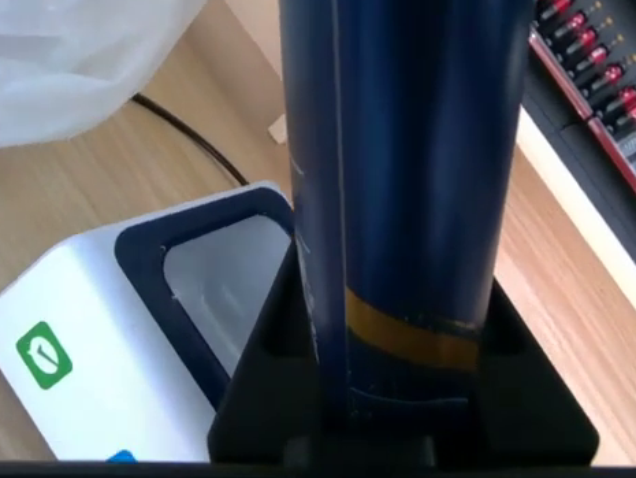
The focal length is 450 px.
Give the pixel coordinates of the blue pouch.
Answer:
[402,171]

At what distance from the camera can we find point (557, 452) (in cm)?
6.3

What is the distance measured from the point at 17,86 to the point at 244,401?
140 millimetres

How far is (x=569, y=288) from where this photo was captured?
40.7 centimetres

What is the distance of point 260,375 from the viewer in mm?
74

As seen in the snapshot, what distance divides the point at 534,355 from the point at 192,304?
10.1 cm

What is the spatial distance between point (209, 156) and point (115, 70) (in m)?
0.14

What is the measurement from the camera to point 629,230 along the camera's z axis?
5.800 feet

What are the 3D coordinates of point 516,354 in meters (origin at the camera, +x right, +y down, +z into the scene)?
(0.035, 0.020, 0.077)

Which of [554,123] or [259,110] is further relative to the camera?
[554,123]

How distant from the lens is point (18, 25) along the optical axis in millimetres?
142

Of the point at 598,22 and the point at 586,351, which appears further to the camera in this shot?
the point at 598,22

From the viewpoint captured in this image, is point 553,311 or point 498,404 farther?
point 553,311

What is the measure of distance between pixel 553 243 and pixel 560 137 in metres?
1.66

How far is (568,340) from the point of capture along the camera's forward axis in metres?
0.42

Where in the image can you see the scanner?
[88,334]

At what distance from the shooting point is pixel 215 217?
0.16 m

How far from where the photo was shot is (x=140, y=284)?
134 mm

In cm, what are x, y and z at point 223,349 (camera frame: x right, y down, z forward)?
(-2.9, 3.5, 14.3)
